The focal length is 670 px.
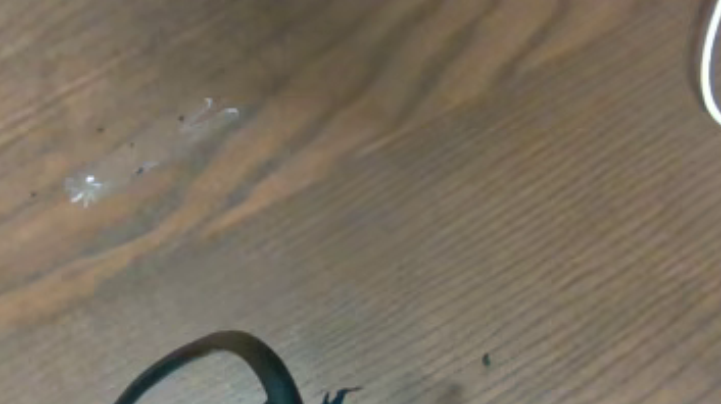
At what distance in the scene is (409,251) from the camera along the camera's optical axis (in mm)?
283

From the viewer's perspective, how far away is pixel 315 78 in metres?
0.289

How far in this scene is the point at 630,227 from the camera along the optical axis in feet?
0.952

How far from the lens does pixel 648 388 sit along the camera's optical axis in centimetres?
28.2

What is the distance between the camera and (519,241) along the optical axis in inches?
11.28

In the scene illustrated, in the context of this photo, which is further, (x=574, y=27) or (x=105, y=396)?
(x=574, y=27)

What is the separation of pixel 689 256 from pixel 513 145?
0.279 feet

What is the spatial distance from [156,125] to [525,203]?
16.2 centimetres

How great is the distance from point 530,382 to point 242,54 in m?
0.185

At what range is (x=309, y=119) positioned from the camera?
28.7 centimetres

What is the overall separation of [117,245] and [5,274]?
5.1 centimetres

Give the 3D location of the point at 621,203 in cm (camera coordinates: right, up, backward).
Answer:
(10.8, -0.1, -29.1)

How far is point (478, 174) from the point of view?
289 millimetres

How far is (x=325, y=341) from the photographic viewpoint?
10.87 inches

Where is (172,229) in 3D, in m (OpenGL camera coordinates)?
(-0.081, -0.012, -0.277)

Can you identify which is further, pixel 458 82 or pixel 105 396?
pixel 458 82

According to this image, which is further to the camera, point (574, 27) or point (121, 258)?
point (574, 27)

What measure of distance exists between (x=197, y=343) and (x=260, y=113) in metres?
0.103

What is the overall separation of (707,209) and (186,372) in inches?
9.00

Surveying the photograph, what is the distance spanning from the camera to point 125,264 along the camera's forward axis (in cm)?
27.4

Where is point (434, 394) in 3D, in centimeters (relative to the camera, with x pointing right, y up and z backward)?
(3.0, -8.0, -27.6)
